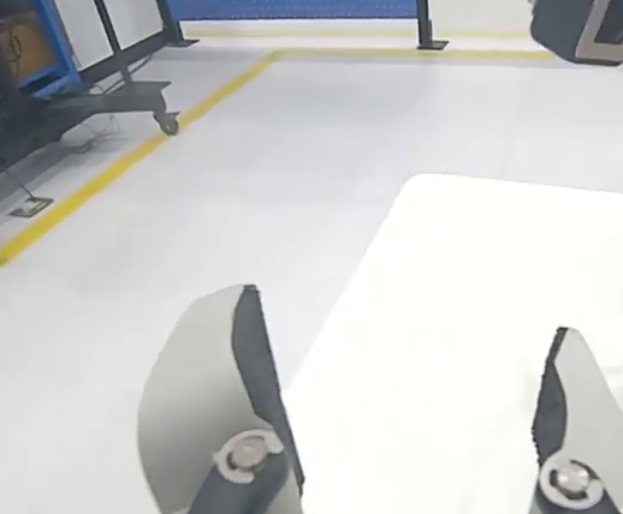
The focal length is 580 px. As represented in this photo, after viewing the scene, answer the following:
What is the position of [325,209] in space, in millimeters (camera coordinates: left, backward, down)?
(-47, -1908, -149)

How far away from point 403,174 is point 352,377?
165.1 centimetres

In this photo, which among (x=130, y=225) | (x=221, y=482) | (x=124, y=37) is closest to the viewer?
(x=221, y=482)

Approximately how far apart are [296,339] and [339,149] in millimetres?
1049

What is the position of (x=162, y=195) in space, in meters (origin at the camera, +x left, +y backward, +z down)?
(0.510, -2.175, -0.209)

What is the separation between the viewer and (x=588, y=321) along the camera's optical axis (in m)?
0.459

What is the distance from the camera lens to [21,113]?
2520 millimetres

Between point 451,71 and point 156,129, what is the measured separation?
1.369 m

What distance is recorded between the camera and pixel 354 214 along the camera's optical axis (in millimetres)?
1855

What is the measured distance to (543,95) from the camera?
7.973 ft

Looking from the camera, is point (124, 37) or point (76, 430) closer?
point (76, 430)

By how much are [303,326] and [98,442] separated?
0.523 meters

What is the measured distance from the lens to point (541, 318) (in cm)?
47.1

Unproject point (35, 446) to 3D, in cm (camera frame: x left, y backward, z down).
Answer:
(58.7, -128.3, 40.4)

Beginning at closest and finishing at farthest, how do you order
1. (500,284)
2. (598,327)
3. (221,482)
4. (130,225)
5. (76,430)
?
(221,482) < (598,327) < (500,284) < (76,430) < (130,225)

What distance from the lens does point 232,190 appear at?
2113 mm

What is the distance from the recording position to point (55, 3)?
3.067m

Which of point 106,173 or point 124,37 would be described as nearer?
point 106,173

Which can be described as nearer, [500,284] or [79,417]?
[500,284]

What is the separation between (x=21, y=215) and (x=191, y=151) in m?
0.649

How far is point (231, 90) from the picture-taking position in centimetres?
299.4

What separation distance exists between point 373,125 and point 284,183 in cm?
53.3

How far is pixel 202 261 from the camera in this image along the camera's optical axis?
1.771m
